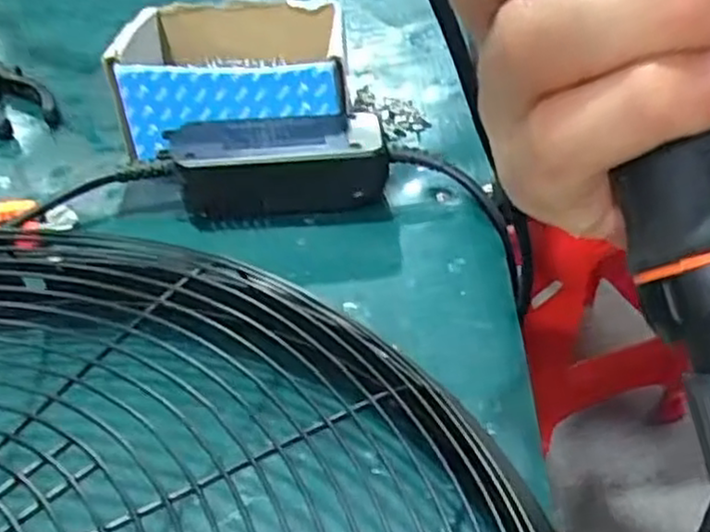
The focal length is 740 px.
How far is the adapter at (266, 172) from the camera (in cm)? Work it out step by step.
Endpoints: (176, 175), (389, 159)
Real size ≈ 12.5 cm
Apparent size = √((389 - 176)² + (175 - 159)²) = 214 px
Distance = focal length · real size / apparent size = 740 · 12.5 / 214 = 43.2 cm
